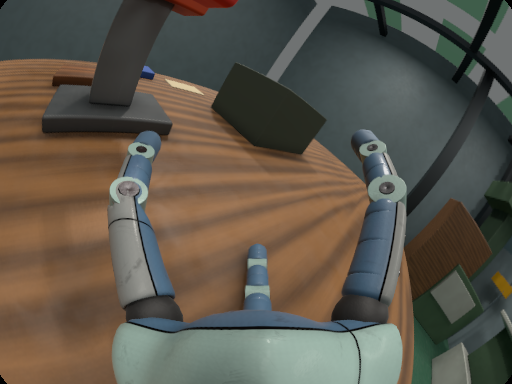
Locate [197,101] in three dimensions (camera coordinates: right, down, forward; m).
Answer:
(-0.178, -0.276, 0.514)

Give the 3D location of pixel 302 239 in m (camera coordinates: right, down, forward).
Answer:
(0.065, 0.066, 0.253)

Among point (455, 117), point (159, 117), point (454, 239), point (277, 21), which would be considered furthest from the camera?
point (277, 21)

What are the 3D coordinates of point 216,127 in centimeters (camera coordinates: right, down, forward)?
(-9.1, -14.9, 41.4)

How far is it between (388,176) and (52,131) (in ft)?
1.04

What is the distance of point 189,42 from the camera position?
3.71 metres

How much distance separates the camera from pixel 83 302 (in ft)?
0.22

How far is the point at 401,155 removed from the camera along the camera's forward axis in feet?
12.75

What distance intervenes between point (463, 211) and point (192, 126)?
3107 millimetres

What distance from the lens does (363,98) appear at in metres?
4.29

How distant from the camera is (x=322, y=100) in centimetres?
504.7

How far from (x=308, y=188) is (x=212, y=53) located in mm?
5812

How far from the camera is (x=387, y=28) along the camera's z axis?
322.9 centimetres

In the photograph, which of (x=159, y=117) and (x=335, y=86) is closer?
(x=159, y=117)

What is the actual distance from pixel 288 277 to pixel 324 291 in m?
0.06

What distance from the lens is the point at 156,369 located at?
21mm

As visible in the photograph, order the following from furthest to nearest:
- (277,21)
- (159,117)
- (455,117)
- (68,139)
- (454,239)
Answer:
(277,21)
(455,117)
(454,239)
(159,117)
(68,139)

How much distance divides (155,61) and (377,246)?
5507 mm

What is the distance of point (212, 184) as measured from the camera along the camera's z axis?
0.24 metres

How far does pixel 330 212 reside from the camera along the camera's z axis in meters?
0.39

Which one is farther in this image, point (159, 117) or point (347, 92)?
point (347, 92)

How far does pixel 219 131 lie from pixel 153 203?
11.08 inches

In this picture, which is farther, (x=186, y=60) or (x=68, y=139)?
(x=186, y=60)
